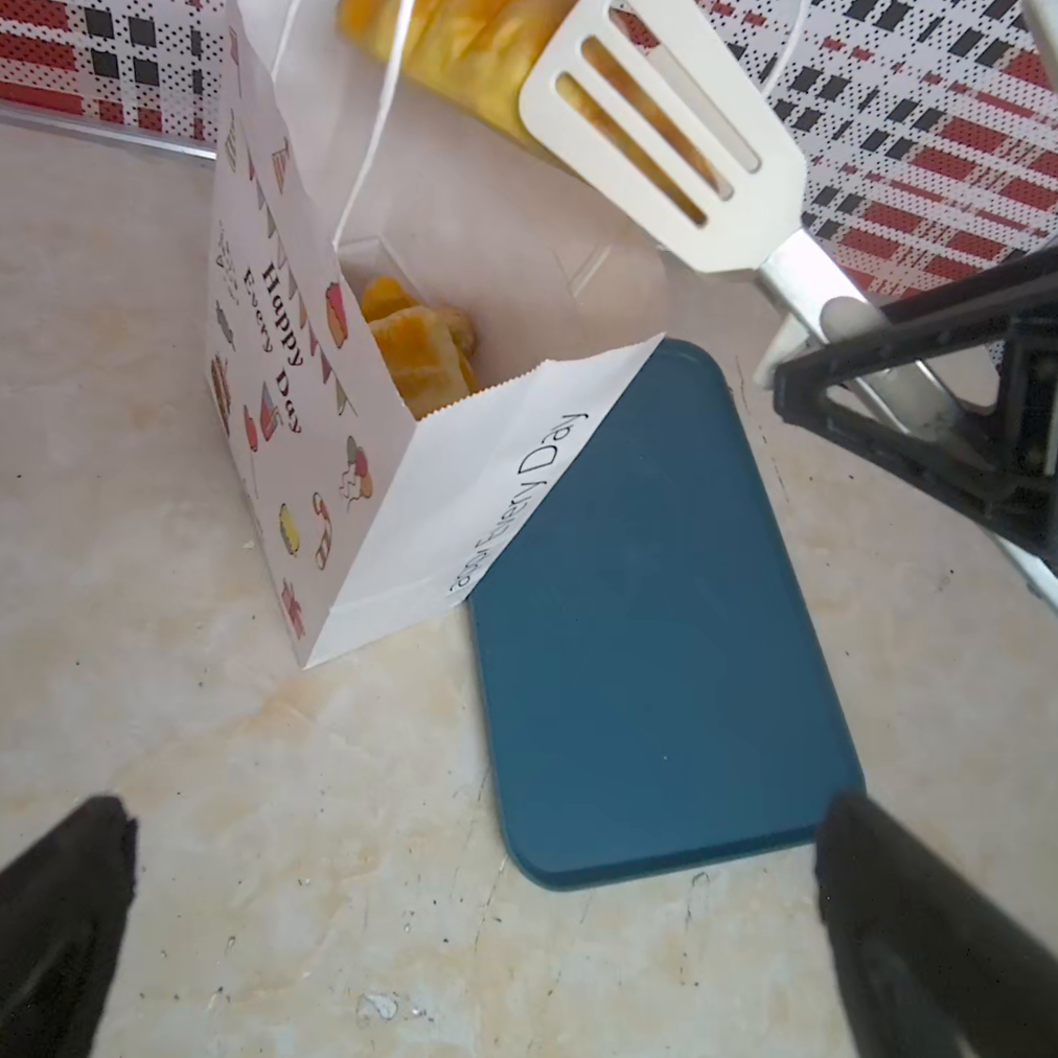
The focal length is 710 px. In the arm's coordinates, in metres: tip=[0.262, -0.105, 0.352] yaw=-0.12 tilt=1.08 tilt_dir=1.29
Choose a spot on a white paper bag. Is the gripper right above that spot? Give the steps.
White paper bag: pixel (393, 502)
Going straight down, the gripper lands at: (279, 918)
Error right in the picture ≈ 0.008 m
Error up in the picture ≈ 0.111 m
Picture right, in the arm's axes = (cos(yaw), sin(yaw)) = (cos(-0.12), sin(-0.12)) = (0.993, -0.120)
Picture up, in the arm's axes = (-sin(yaw), cos(yaw)) = (0.120, 0.993)
Move = error right · picture right + error up · picture up = 0.008 · (0.993, -0.120) + 0.111 · (0.120, 0.993) = (0.021, 0.109) m
New position = tip + move = (0.262, -0.105) + (0.021, 0.109) = (0.283, 0.004) m
Distance to move = √(0.021² + 0.109²) = 0.111 m
Lined up (within 0.02 m)? 0.111 ≥ 0.02, so no
